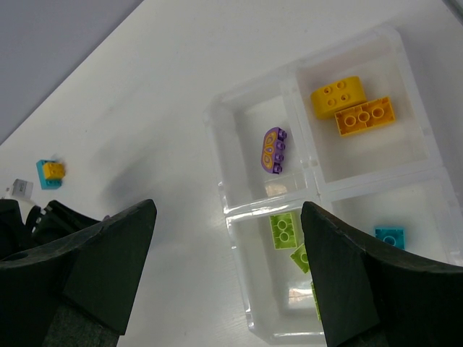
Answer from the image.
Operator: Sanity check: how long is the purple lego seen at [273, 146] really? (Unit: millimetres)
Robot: 61 millimetres
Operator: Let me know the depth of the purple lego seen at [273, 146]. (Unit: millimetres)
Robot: 380 millimetres
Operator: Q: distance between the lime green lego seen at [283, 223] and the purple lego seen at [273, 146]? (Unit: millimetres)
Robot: 106 millimetres
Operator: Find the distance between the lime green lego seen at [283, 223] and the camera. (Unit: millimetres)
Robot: 386 millimetres
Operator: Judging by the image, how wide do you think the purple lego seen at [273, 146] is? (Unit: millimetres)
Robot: 28 millimetres
